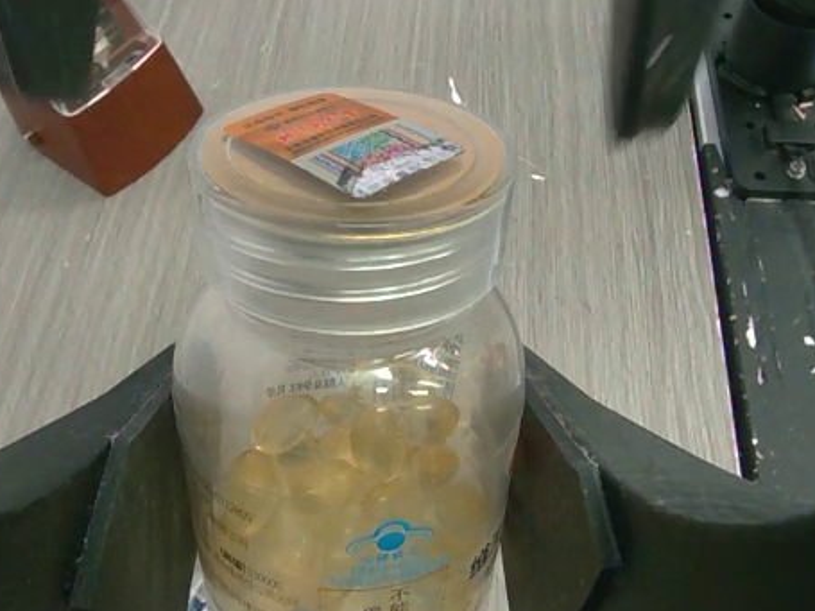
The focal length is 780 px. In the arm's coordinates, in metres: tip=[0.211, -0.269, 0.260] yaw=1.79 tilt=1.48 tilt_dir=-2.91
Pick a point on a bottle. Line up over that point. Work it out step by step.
Bottle: at (346, 391)
Where the gripper would land: (343, 353)
Gap right in the image: about 0.007 m
Gap up in the image: about -0.030 m
Image right, in the arm's axes = (cos(yaw), sin(yaw)) = (cos(1.79), sin(1.79)) = (-0.217, 0.976)
Image up, in the arm's axes = (-sin(yaw), cos(yaw)) = (-0.976, -0.217)
Move = gap right * image right + gap up * image up = 0.007 * (-0.217, 0.976) + (-0.030) * (-0.976, -0.217) = (0.028, 0.013) m
Goal = tip + move = (0.211, -0.269) + (0.028, 0.013) = (0.239, -0.256) m
Length of the move = sqrt(0.028^2 + 0.013^2) = 0.031 m
Lined up before moving (within 0.02 m)? 0.031 >= 0.02, so no
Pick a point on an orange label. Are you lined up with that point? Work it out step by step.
Orange label: at (310, 122)
Where the gripper would land: (343, 353)
Gap right in the image: about 0.005 m (measured parallel to the ground, though from here the point appears left of the landing spot)
Gap up in the image: about -0.001 m
Image right, in the arm's axes = (cos(yaw), sin(yaw)) = (cos(1.79), sin(1.79)) = (-0.217, 0.976)
Image up, in the arm's axes = (-sin(yaw), cos(yaw)) = (-0.976, -0.217)
Move = gap right * image right + gap up * image up = 0.005 * (-0.217, 0.976) + (-0.001) * (-0.976, -0.217) = (0.000, 0.005) m
Goal = tip + move = (0.211, -0.269) + (0.000, 0.005) = (0.211, -0.264) m
Length of the move = sqrt(0.000^2 + 0.005^2) = 0.005 m
Lined up (within 0.02 m)? 0.005 < 0.02, so yes
